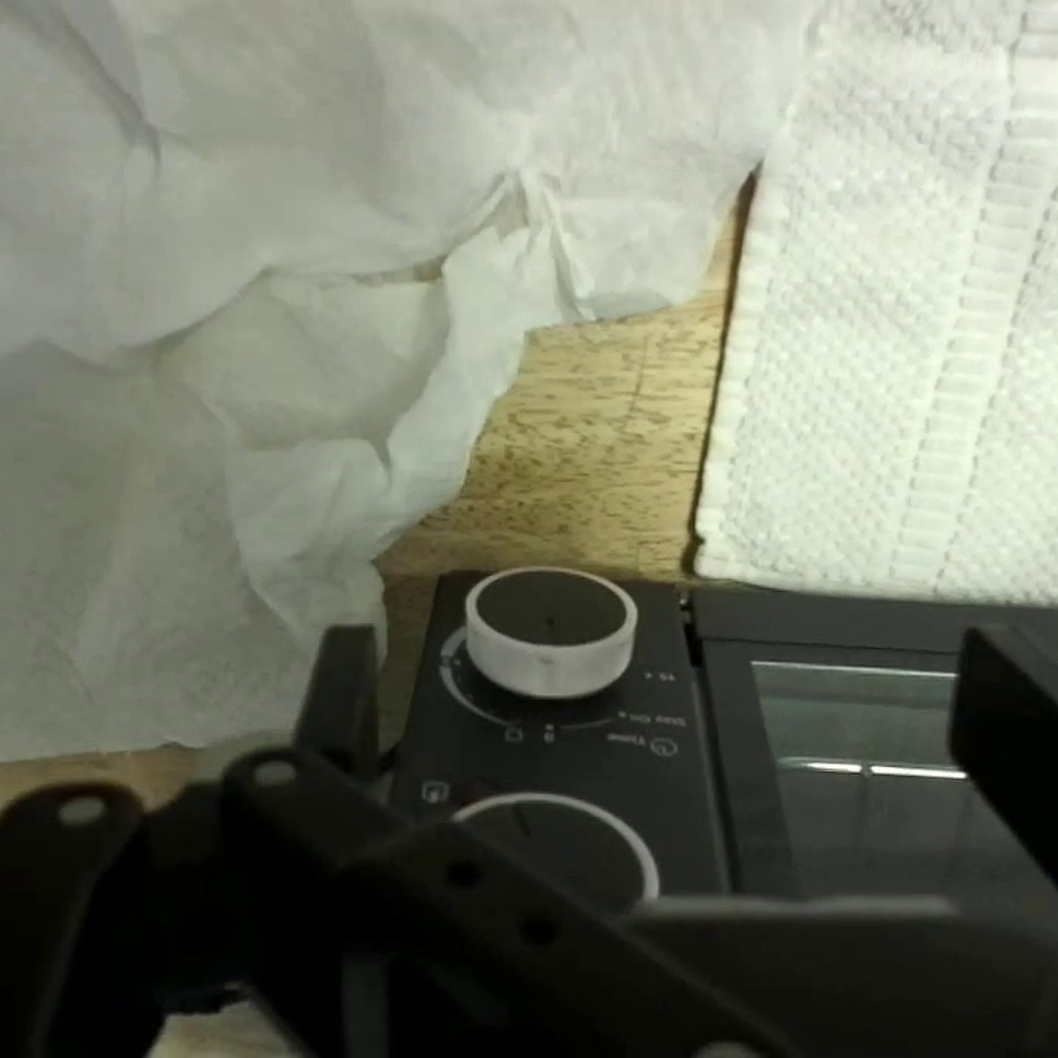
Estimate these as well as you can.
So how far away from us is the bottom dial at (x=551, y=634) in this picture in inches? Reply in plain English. The depth is 10.1 inches.
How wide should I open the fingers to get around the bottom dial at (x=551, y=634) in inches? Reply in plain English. That'd be about 1.6 inches.
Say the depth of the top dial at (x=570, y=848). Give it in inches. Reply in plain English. Its depth is about 7.7 inches.
